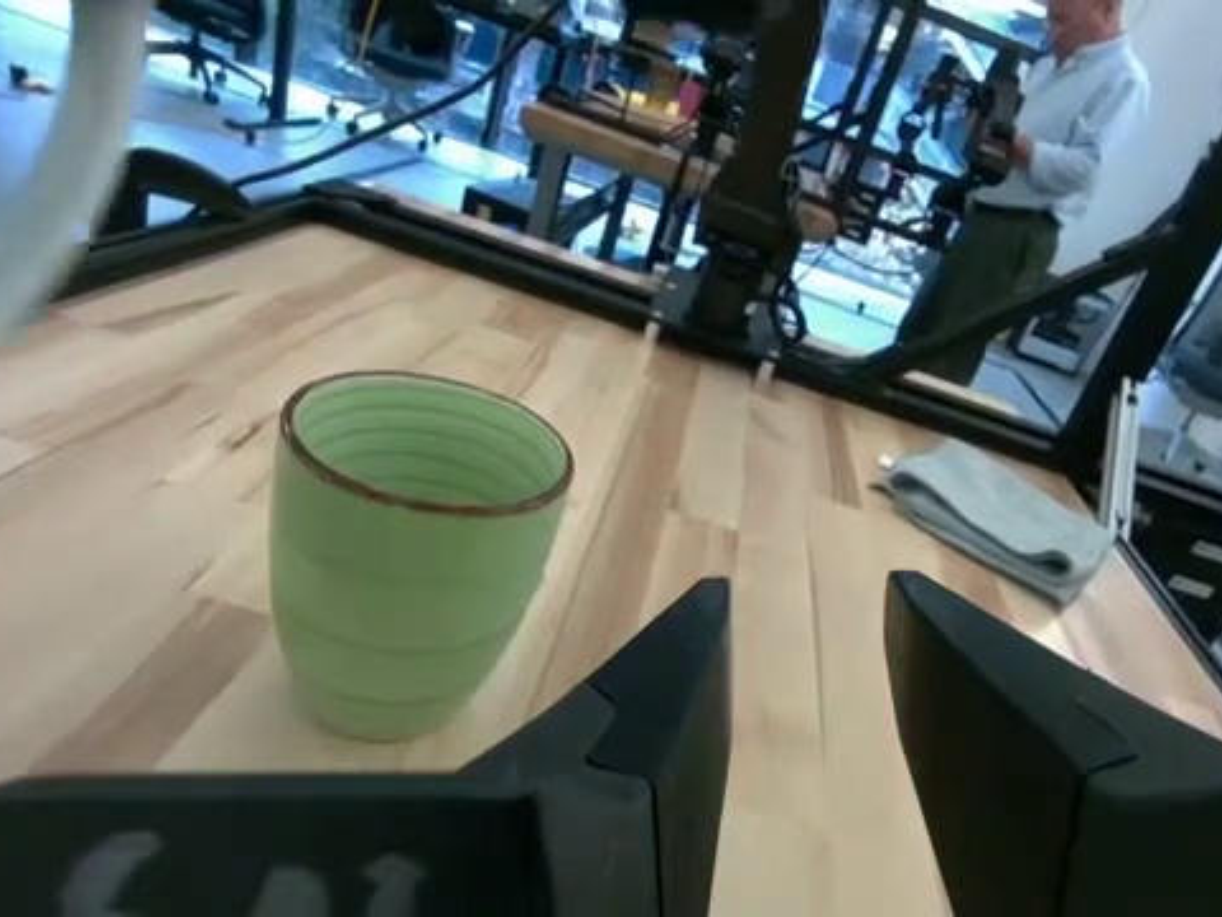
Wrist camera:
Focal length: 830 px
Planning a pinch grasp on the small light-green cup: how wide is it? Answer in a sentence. Width-wise, the small light-green cup comes in at 0.078 meters.
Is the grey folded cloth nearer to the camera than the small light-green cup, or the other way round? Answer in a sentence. Depth-wise, of the small light-green cup and the grey folded cloth, the nearer is the small light-green cup.
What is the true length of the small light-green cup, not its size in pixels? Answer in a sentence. The estimate for the length of the small light-green cup is 0.121 meters.
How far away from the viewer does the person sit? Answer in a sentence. The estimated depth of the person from the camera is 2.003 meters.
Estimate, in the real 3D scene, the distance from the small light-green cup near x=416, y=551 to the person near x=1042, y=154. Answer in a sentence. The small light-green cup and the person are 2.119 meters apart.
